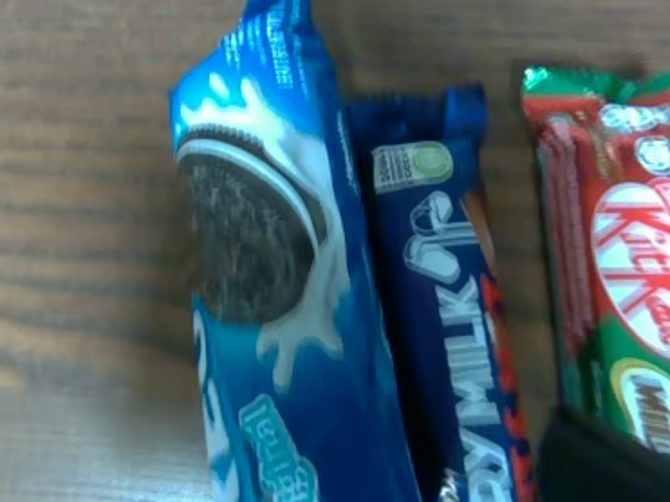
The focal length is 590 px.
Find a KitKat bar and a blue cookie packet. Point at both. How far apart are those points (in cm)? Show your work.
KitKat bar: at (600, 118), depth ≈ 14.8 cm
Blue cookie packet: at (315, 492), depth ≈ 11.2 cm
Gap in the image plane ≈ 10.9 cm
Depth gap = 14.8 - 11.2 = 3.6 cm
Total distance = sqrt(gap in the image plane^2 + depth gap^2) = sqrt(10.9^2 + 3.6^2) = 11.5 cm
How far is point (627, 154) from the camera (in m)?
0.141
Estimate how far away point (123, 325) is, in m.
0.162
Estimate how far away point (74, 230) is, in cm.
16.8
